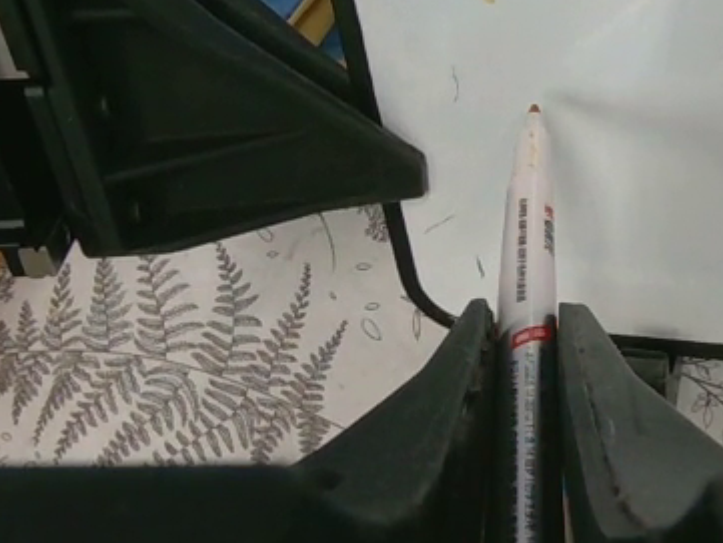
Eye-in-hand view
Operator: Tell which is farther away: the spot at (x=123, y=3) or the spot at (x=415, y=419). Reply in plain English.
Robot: It's the spot at (x=123, y=3).
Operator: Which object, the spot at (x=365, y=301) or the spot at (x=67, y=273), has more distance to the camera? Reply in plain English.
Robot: The spot at (x=67, y=273).
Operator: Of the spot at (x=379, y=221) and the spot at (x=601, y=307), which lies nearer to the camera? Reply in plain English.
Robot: Pretty sure it's the spot at (x=601, y=307).
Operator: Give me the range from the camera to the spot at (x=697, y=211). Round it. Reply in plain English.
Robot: It's about 0.21 meters away.
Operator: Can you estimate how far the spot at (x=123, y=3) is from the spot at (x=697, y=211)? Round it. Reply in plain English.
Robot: That's roughly 0.14 meters.
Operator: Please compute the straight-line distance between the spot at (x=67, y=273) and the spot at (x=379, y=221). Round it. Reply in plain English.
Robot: The distance is about 0.13 meters.
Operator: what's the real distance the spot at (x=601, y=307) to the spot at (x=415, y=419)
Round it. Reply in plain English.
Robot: About 0.16 meters.
